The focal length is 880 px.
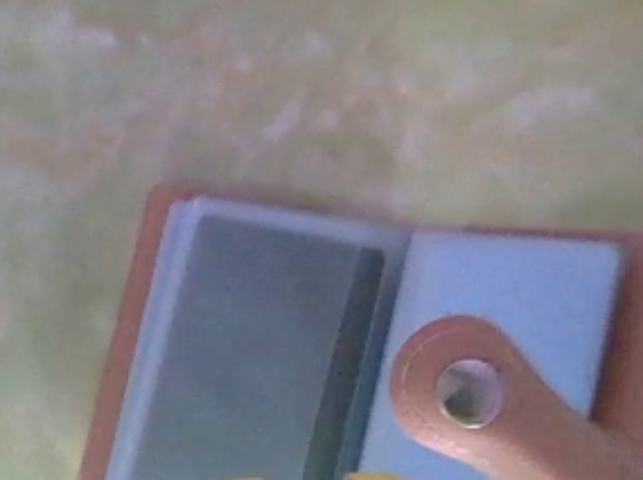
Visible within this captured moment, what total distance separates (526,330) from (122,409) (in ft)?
0.373

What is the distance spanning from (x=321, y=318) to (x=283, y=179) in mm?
47

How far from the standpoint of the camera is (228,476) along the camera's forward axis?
210 millimetres

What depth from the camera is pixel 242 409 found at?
21.2 centimetres

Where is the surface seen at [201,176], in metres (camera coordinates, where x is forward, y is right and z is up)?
(0.252, -0.035, 0.018)

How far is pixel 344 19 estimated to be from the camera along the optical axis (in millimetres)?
238

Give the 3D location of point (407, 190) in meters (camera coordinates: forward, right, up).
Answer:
(0.219, 0.021, 0.013)

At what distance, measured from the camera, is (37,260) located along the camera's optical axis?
0.278 metres

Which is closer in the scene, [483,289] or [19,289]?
[483,289]

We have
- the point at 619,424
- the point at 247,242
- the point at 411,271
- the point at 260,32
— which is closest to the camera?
the point at 619,424

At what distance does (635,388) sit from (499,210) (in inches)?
2.16

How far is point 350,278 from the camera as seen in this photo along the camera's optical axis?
0.680 ft

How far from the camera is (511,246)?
180 mm

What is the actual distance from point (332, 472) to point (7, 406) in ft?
0.397

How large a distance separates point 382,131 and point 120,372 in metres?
0.098

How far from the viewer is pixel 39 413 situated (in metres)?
0.264

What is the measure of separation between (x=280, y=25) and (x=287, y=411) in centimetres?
10.9

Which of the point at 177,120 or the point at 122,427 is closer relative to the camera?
the point at 122,427

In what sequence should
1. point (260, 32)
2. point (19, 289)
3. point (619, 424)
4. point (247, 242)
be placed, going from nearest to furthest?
point (619, 424)
point (247, 242)
point (260, 32)
point (19, 289)

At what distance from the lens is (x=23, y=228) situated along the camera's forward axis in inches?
11.18

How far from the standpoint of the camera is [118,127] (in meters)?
0.272

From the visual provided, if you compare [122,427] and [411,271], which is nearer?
[411,271]

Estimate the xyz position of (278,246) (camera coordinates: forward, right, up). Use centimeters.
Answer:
(21.7, -1.1, -0.1)
